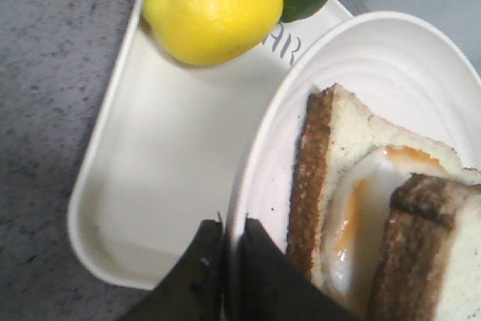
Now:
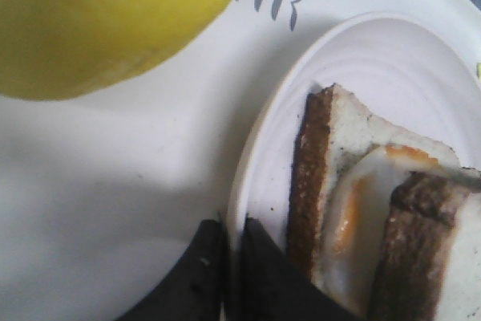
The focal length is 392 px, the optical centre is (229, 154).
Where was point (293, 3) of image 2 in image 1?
[293, 52]
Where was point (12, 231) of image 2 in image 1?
[159, 120]
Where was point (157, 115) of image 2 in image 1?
[219, 89]
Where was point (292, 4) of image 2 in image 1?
[292, 52]
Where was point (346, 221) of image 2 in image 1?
moved
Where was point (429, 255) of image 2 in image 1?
moved
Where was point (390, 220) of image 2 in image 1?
moved
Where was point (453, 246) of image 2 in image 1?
moved
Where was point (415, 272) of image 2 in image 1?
moved
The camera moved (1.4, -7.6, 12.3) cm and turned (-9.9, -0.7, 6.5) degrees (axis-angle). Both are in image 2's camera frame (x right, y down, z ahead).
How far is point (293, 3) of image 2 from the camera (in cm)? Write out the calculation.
Same point in image 1: (293, 52)
Lens distortion: small
With the camera's turn undone = (293, 52) rotated by (9.9, 0.7, -6.5) degrees = (285, -32)
Disparity in y = -32 - 3 = -35 px
Pixels from centre = -32 - 154 = -186 px
Depth = (focal length × move down - pixels from centre × move ahead) / disparity = (392 × (-7.6) - (-186) × 12.3) / (-35) = (-2979.2 - (-2287.8)) / (-35) = -691.4 / (-35) = 19.8 cm
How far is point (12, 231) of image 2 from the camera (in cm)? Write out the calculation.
Same point in image 1: (159, 120)
Lens distortion: small
With the camera's turn undone = (159, 120) rotated by (9.9, 0.7, -6.5) degrees = (155, 59)
Disparity in y = 59 - 231 = -172 px
Pixels from centre = 59 - 154 = -95 px
Depth = (focal length × move down - pixels from centre × move ahead) / disparity = (392 × (-7.6) - (-95) × 12.3) / (-172) = (-2979.2 - (-1168.5)) / (-172) = -1810.7 / (-172) = 10.5 cm
